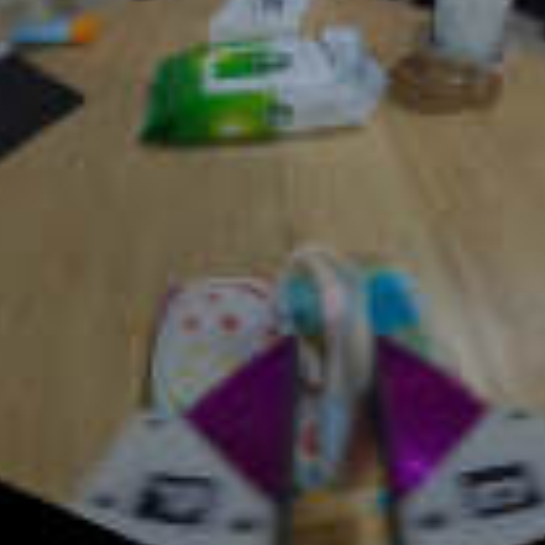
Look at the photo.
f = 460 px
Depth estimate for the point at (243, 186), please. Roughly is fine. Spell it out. Thirty-four centimetres.
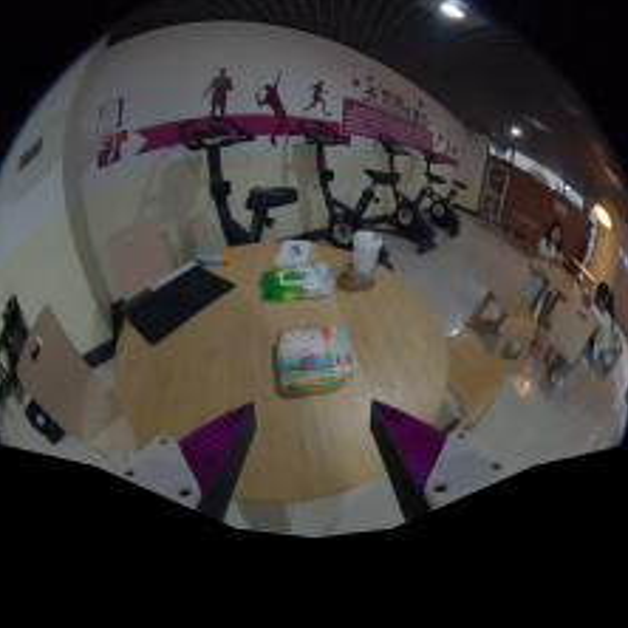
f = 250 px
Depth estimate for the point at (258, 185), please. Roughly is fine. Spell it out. Two hundred twelve centimetres.
